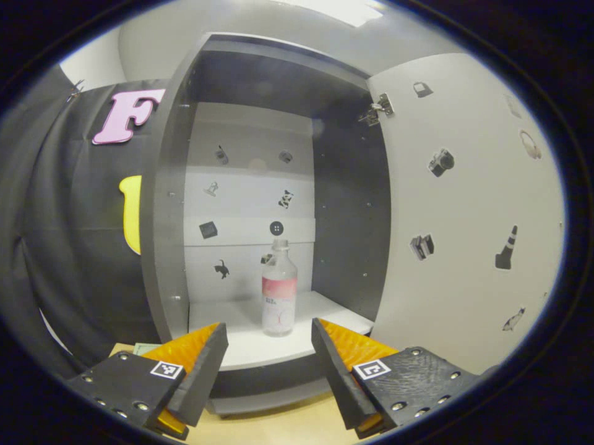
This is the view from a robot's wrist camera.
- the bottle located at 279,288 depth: 30.9cm
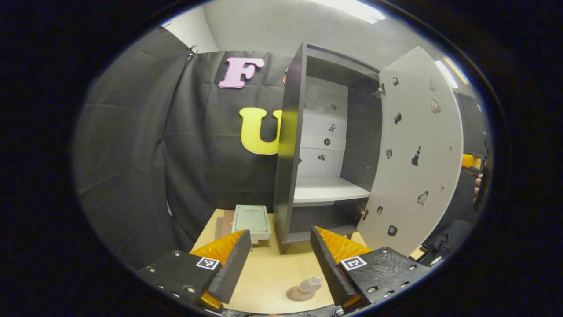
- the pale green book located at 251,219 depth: 65.7cm
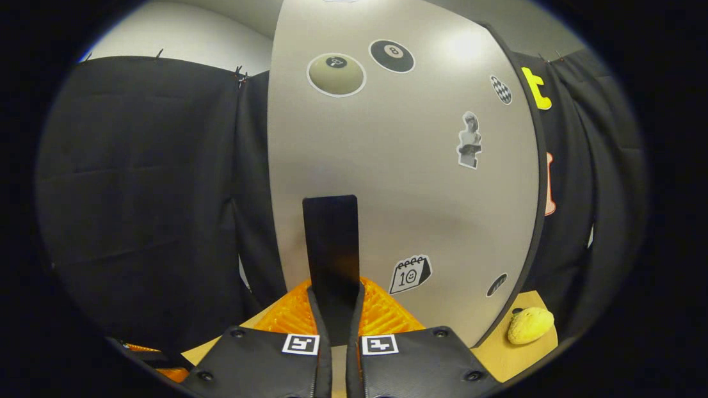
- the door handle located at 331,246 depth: 10.1cm
